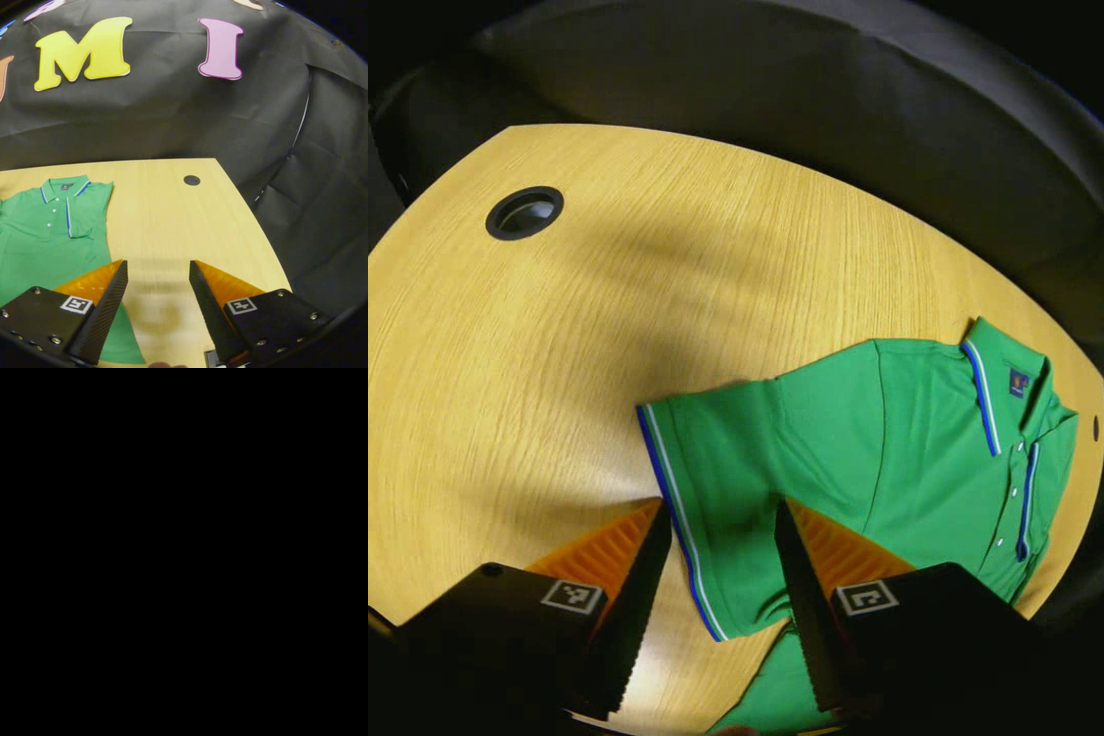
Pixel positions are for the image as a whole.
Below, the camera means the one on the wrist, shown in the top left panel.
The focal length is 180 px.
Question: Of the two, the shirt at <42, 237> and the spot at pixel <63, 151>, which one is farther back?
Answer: the spot at pixel <63, 151>

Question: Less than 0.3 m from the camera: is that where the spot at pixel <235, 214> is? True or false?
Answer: false

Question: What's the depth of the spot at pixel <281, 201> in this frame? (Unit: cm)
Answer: about 79.7 cm

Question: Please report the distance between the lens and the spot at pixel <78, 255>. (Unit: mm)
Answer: about 283 mm

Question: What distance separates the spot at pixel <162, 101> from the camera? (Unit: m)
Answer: about 0.503 m

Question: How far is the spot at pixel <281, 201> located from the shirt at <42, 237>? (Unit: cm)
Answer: about 99.2 cm

